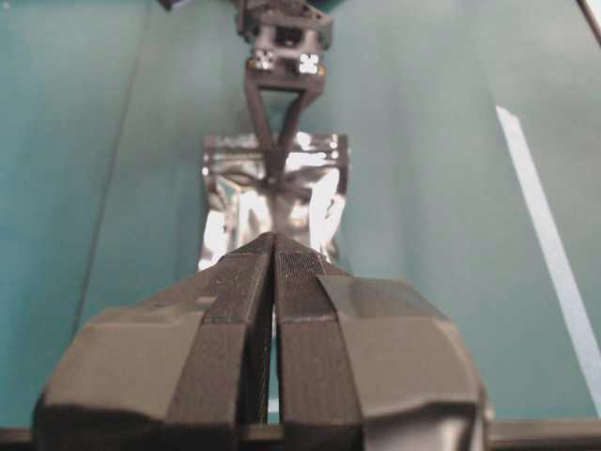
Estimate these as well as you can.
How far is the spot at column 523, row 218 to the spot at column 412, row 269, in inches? approx. 3.2 inches
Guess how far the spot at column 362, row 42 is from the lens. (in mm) approx. 494 millimetres
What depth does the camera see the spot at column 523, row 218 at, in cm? approx. 36.3 centimetres
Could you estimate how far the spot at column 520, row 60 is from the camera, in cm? approx. 47.4 centimetres
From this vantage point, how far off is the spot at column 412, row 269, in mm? approx. 339 millimetres
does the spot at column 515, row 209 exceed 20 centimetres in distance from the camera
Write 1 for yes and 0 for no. 1
